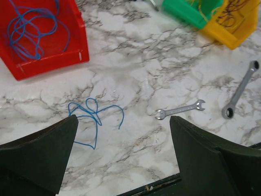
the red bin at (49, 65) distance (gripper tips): 17.9 centimeters
